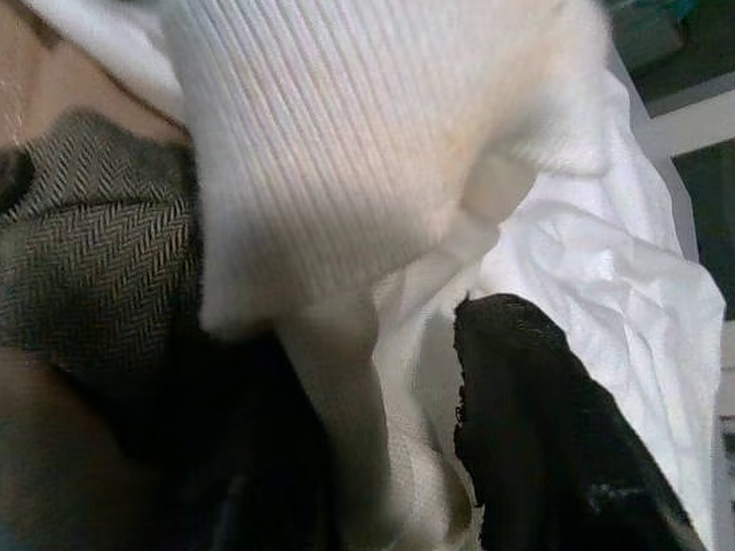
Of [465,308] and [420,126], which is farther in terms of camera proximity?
[465,308]

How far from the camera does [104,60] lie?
0.07m

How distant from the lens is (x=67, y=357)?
72 mm

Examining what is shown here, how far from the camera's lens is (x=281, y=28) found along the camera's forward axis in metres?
0.06

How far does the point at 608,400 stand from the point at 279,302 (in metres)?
0.04

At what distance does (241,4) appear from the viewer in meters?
0.06

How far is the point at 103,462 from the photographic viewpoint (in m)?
0.07

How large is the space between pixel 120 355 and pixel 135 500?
19 mm

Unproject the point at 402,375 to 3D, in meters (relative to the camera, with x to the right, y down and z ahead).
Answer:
(0.006, 0.016, 0.087)

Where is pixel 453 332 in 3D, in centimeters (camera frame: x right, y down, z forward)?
(1.6, 1.1, 10.2)

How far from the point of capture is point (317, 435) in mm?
72

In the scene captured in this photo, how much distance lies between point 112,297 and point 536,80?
6.0 centimetres

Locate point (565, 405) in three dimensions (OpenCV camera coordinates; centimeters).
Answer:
(2.5, 1.6, 6.8)

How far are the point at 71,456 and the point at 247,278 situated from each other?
0.112ft

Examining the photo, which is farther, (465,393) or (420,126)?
(465,393)

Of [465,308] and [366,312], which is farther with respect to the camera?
[465,308]

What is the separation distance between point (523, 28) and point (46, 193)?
0.210ft

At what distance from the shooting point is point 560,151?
74 mm

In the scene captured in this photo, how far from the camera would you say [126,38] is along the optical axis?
0.226 ft

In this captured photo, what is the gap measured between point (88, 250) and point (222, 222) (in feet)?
0.06

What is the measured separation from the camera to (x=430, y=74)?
0.06 metres
